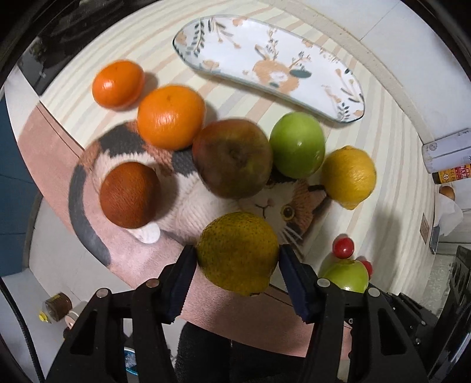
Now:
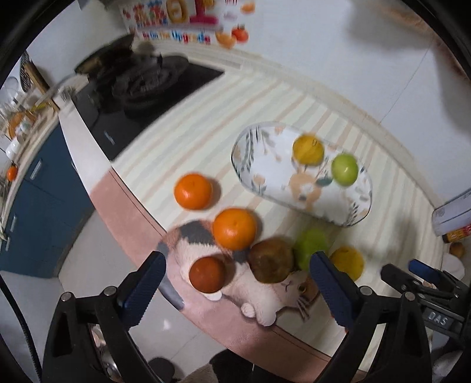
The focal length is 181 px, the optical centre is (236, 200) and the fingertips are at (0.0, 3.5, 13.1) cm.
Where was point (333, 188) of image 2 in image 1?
[314, 82]
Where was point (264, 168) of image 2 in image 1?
[218, 54]
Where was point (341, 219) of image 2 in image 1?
[331, 115]
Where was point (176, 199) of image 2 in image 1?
[95, 98]
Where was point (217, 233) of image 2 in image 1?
[142, 124]
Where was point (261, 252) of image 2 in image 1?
[215, 135]
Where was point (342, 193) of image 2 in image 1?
[325, 90]
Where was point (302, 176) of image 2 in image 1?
[271, 63]
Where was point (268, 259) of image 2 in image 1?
[229, 146]
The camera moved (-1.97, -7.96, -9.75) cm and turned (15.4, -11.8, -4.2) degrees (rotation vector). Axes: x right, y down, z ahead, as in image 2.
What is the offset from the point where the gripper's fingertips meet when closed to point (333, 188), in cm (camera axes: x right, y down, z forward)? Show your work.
In image 1: (314, 82)
Lens distortion: too large to triangulate
Depth ≈ 30.7 cm
Right of the camera ≈ 18.4 cm
Down from the camera ≈ -2.3 cm
Offset = (right, down, depth) − fingertips = (18.4, -2.3, 30.7) − (0.0, 3.5, 13.1) = (18.4, -5.8, 17.6) cm
Between the fingers? no
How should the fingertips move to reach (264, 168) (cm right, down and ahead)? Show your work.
In image 1: (218, 54)
Lens distortion: too large to triangulate
Depth ≈ 32.1 cm
Right of the camera = (x − centre x) × depth / focal length = (264 − 236) × 32.1 / 181 = 5.0 cm
Down from the camera = (y − centre y) × depth / focal length = (168 − 200) × 32.1 / 181 = -5.7 cm
Offset = (right, down, depth) − fingertips = (5.0, -5.7, 32.1) − (0.0, 3.5, 13.1) = (5.0, -9.2, 19.0) cm
Between the fingers? no
